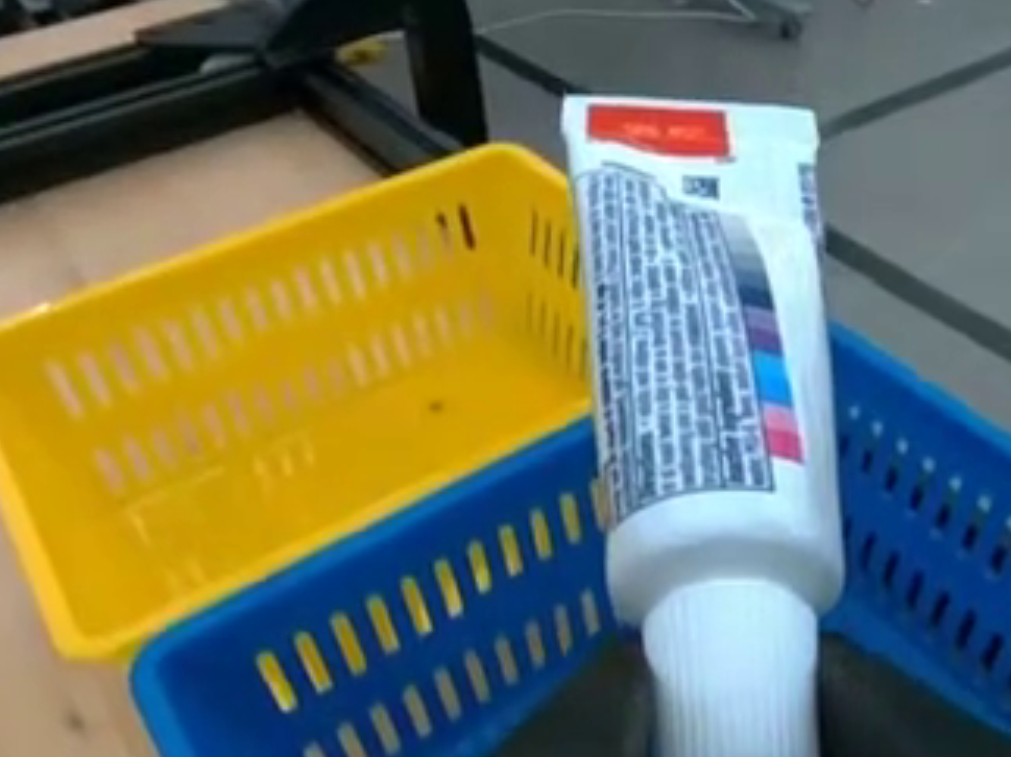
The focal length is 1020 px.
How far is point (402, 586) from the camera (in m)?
0.187
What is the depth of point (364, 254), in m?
0.275
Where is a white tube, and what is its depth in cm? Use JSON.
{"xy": [690, 170], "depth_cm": 12.6}
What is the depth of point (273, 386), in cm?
27.6
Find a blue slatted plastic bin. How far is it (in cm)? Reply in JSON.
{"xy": [336, 686], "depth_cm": 18.6}
